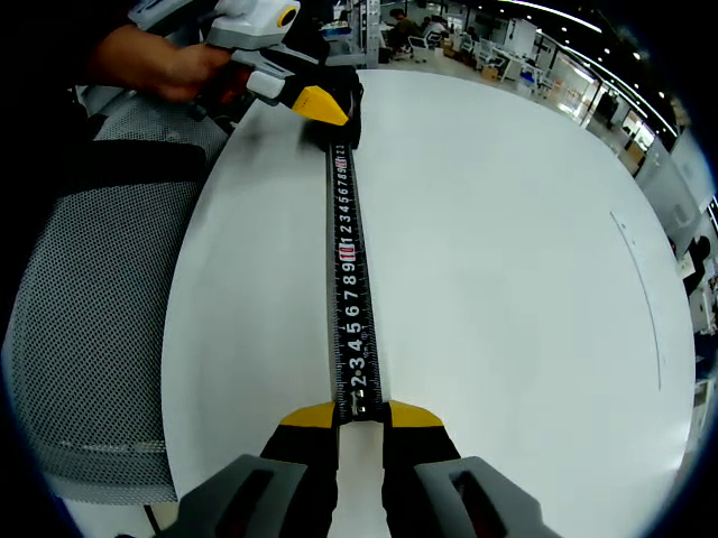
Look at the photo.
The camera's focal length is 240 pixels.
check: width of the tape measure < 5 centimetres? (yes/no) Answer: yes
